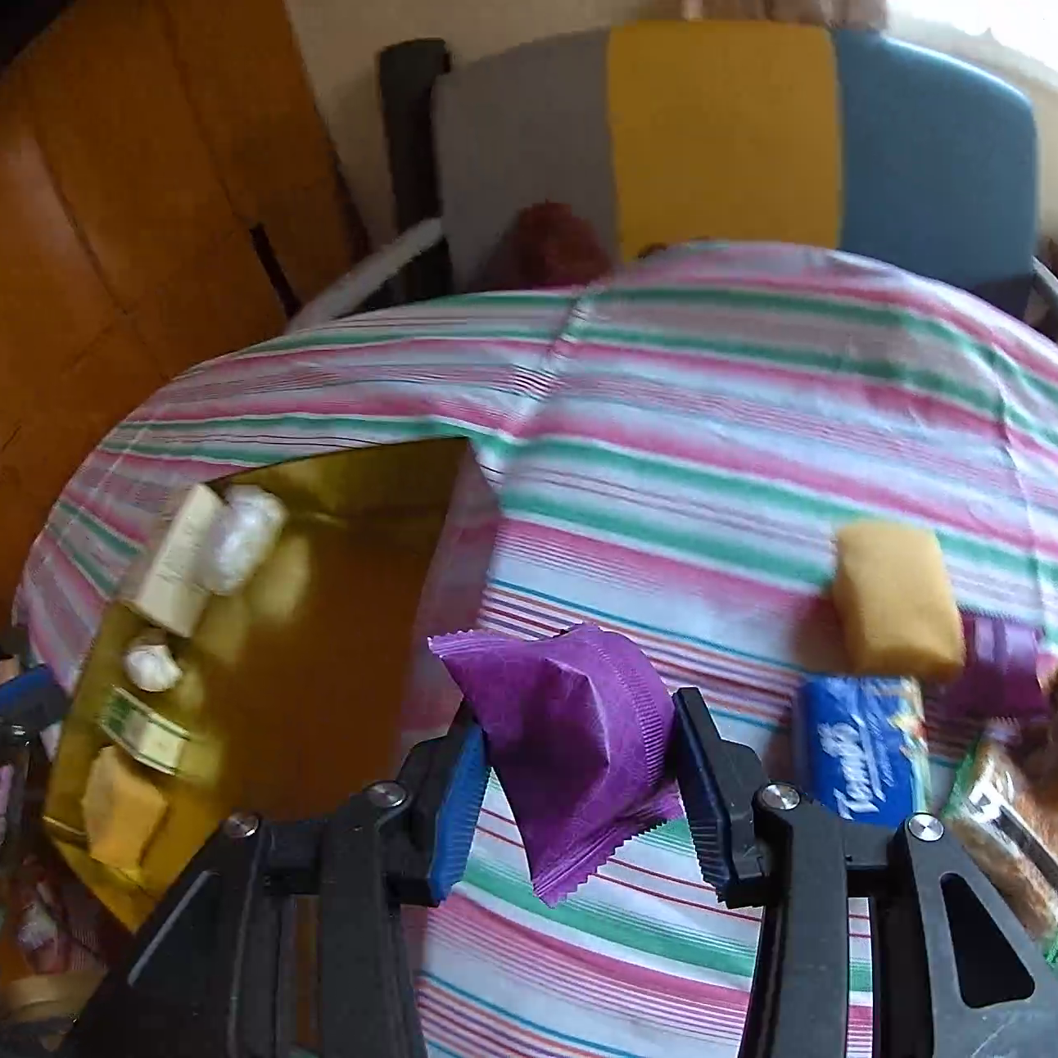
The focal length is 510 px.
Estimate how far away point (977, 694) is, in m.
0.16
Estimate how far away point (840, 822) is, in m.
0.07
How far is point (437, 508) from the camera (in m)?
0.28
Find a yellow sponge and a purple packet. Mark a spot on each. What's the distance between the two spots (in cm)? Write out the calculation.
Yellow sponge: at (892, 590), depth ~ 18.5 cm
Purple packet: at (573, 712), depth ~ 9.8 cm
Gap across the image ~ 13.5 cm
Depth gap = 18.5 - 9.8 = 8.7 cm
Total distance = sqrt(gap across the image**2 + depth gap**2) = sqrt(13.5**2 + 8.7**2) = 16.1 cm
